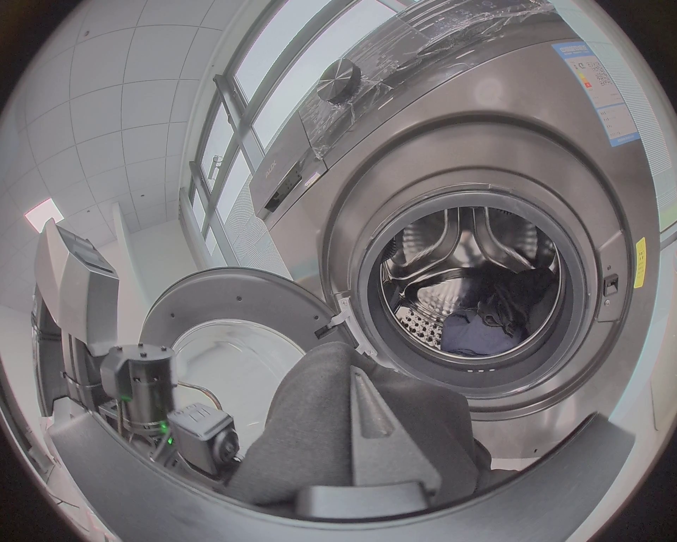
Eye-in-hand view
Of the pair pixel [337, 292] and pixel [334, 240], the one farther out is pixel [337, 292].
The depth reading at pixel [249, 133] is 126.2 cm.
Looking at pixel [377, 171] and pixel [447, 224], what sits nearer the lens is pixel [377, 171].
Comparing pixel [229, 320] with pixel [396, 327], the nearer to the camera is pixel [229, 320].
